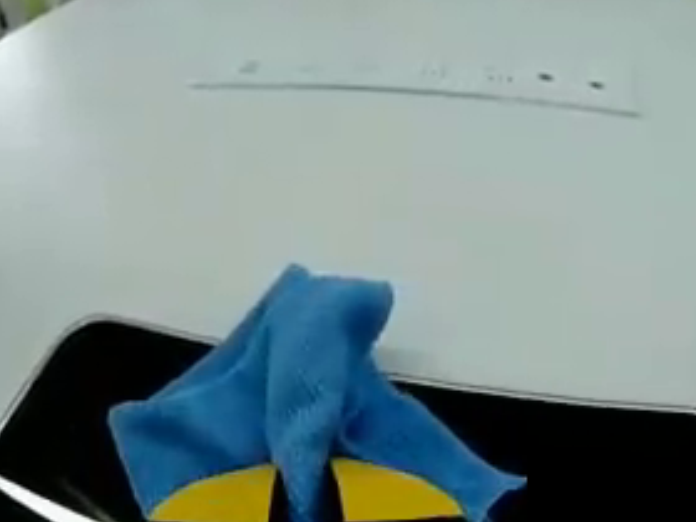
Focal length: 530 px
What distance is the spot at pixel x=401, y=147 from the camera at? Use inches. 10.0 in
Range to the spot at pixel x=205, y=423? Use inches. 5.0 in
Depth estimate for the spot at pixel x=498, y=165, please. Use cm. 23.7 cm
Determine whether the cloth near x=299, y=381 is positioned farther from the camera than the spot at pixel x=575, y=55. no
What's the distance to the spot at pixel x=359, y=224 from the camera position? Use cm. 21.3 cm
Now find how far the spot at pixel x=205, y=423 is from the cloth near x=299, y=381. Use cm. 2.9 cm
